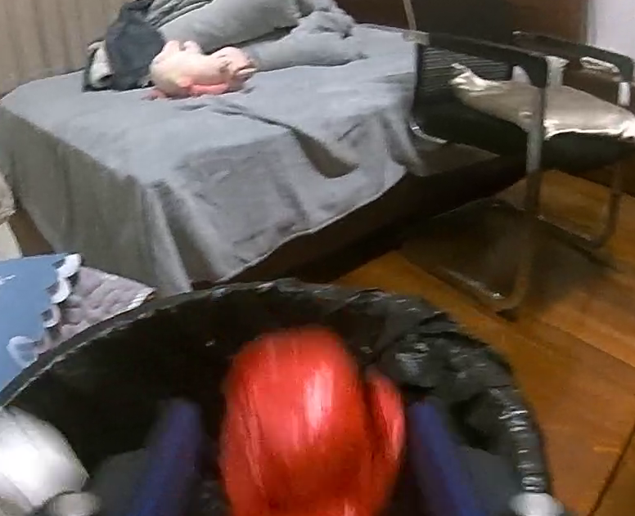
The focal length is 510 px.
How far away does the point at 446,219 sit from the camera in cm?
156.5

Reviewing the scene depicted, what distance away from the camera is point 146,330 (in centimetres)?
35.1

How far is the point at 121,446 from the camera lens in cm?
32.3

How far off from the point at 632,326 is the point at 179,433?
4.256 ft

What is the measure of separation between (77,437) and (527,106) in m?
1.035

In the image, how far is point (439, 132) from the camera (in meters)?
1.208

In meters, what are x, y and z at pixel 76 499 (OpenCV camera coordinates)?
(-0.043, 0.042, 0.074)

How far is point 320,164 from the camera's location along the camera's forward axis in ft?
3.668

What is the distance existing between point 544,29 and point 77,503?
2442mm

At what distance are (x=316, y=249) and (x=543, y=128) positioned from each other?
0.586 m

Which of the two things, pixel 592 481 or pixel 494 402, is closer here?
pixel 494 402

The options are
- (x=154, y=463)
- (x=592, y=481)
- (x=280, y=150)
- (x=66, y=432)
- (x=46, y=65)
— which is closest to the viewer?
(x=154, y=463)

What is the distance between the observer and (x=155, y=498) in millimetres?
81

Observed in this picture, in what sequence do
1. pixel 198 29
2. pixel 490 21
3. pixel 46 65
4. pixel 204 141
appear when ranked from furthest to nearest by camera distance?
pixel 46 65 > pixel 198 29 > pixel 490 21 > pixel 204 141

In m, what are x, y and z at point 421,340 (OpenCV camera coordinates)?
(0.064, 0.050, 0.300)

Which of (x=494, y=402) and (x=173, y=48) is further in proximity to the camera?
(x=173, y=48)

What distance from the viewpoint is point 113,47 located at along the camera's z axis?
1.577 metres

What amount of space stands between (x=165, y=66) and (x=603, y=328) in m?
1.315

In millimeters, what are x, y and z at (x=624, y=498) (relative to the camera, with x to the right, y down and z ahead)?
(546, 412, 687)

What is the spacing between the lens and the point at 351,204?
47.35 inches

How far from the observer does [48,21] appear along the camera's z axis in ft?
7.338

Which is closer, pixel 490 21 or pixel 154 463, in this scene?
pixel 154 463

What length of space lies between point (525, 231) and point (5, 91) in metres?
2.572
